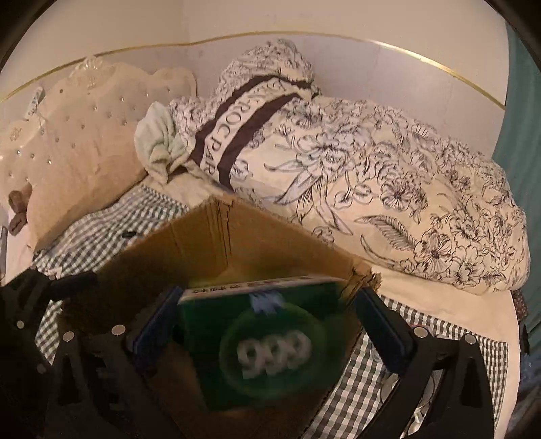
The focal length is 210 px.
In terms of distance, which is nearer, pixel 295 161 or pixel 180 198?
pixel 295 161

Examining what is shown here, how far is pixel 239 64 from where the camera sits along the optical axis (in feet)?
1.863

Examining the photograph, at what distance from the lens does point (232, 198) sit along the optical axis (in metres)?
0.266

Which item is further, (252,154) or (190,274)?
(252,154)

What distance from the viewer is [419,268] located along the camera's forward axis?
0.329 metres

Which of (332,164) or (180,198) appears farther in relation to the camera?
(180,198)

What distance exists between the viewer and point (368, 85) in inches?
29.75

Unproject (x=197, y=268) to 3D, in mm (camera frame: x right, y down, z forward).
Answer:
(-107, 62, 295)

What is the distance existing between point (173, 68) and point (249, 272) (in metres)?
1.568

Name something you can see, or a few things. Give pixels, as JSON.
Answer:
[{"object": "green medicine box", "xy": [267, 338]}]

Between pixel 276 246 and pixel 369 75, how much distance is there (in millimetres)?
998

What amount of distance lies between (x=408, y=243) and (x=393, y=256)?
1.55 inches

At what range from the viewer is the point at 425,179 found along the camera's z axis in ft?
1.196

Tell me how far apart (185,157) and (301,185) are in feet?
1.183

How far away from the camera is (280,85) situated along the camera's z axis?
1.456ft

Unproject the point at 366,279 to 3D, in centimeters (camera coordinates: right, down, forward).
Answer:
(9.7, 5.2, 19.1)

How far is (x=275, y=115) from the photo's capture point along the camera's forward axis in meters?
0.394

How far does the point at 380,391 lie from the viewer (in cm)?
20.1
